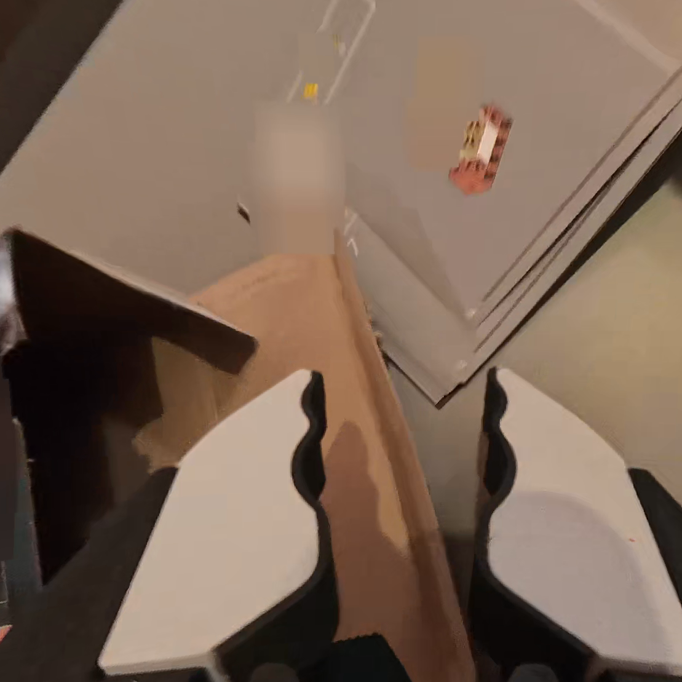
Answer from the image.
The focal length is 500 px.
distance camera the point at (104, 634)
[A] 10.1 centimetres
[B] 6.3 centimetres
B
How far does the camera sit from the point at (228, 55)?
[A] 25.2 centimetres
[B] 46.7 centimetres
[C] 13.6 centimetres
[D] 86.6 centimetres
A
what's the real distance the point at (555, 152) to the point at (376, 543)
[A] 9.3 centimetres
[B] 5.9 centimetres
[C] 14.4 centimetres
C
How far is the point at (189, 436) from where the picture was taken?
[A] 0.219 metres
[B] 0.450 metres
A
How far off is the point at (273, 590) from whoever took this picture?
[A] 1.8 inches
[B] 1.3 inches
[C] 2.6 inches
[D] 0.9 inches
C
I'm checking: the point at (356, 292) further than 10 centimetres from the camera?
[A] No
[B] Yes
B
